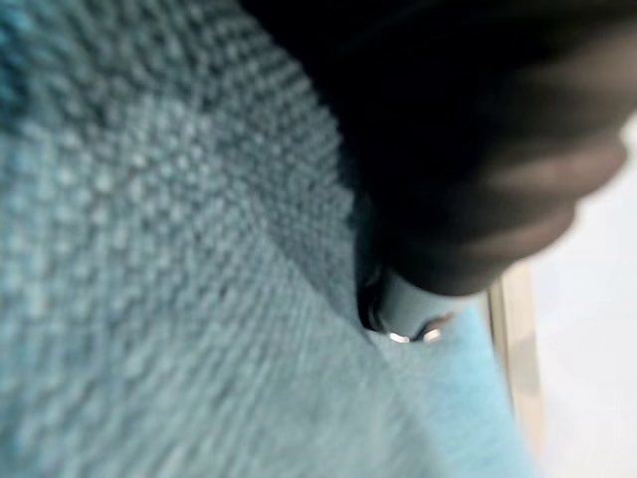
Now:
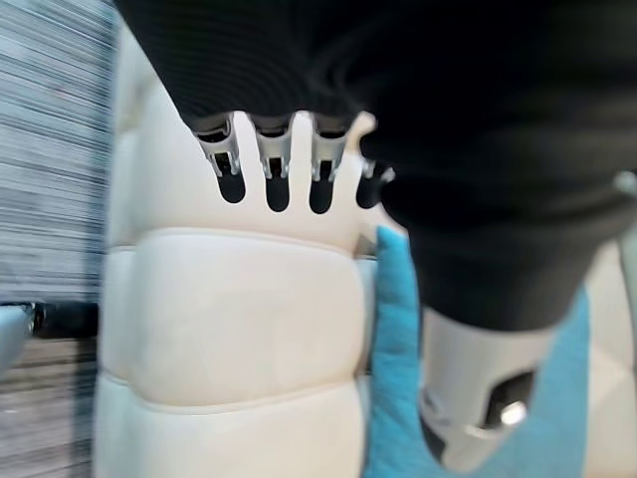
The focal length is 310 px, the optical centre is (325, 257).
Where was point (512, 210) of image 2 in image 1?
moved
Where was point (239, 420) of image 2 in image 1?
out of view
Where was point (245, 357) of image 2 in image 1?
out of view
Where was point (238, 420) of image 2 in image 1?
out of view
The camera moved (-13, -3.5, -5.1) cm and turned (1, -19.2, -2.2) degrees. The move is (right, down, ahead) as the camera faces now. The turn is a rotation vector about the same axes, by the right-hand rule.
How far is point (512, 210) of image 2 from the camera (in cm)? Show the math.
Same point in image 1: it moved, so can't triangulate
Depth by eye ≈ 4.9 cm
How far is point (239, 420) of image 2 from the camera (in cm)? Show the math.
Same point in image 1: out of view, so can't triangulate
Depth by eye ≈ 33.5 cm
